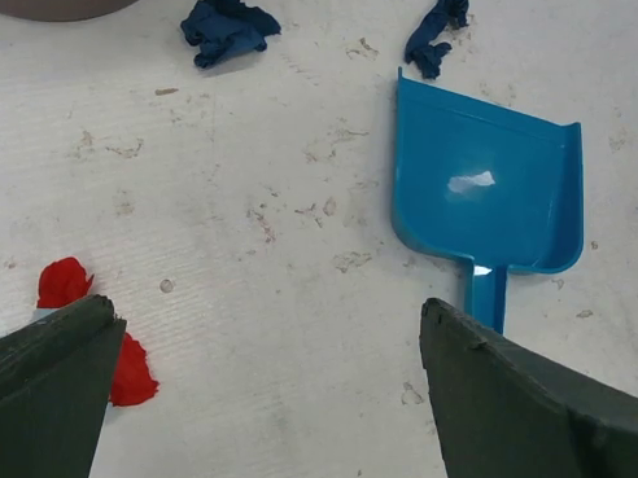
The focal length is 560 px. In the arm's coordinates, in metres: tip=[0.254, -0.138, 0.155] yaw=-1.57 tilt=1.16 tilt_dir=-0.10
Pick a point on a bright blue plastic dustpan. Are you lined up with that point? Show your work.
Bright blue plastic dustpan: pixel (488, 192)
Where the gripper would land, going straight down: (217, 350)
Offset right in the picture: about 0.159 m
Offset up in the picture: about 0.097 m
Picture right, in the arm's axes = (cos(yaw), sin(yaw)) = (cos(-1.57), sin(-1.57)) = (0.001, -1.000)
Picture up, in the arm's axes = (-sin(yaw), cos(yaw)) = (1.000, 0.001)
Move = offset right * picture right + offset up * picture up = 0.159 * (0.001, -1.000) + 0.097 * (1.000, 0.001) = (0.097, -0.159) m
New position = tip + move = (0.254, -0.138) + (0.097, -0.159) = (0.351, -0.297) m
Length of the move = sqrt(0.097^2 + (-0.159)^2) = 0.186 m
Lined up (within 0.02 m)? 0.186 >= 0.02, so no
